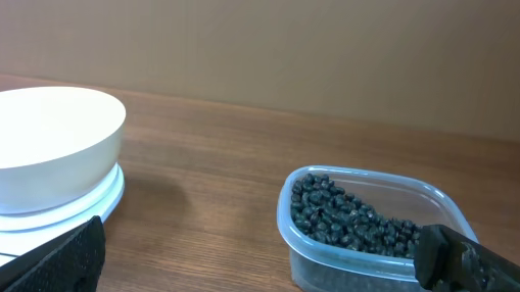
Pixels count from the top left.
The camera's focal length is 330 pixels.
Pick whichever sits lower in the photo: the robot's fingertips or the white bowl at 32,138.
In the photo, the robot's fingertips appear lower than the white bowl at 32,138.
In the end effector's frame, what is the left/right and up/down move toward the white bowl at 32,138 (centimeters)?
It's 26.4 cm to the left and 10.2 cm down.
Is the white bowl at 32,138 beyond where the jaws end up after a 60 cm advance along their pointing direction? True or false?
false
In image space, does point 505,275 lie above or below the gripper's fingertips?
In the image, point 505,275 is below the gripper's fingertips.
